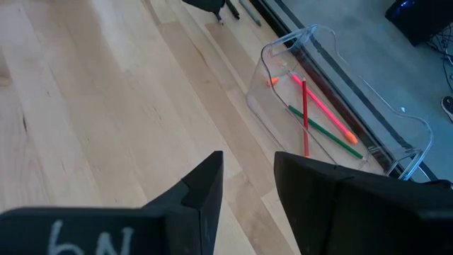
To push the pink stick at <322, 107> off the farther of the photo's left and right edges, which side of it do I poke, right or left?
right
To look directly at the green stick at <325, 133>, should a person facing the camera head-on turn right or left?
left
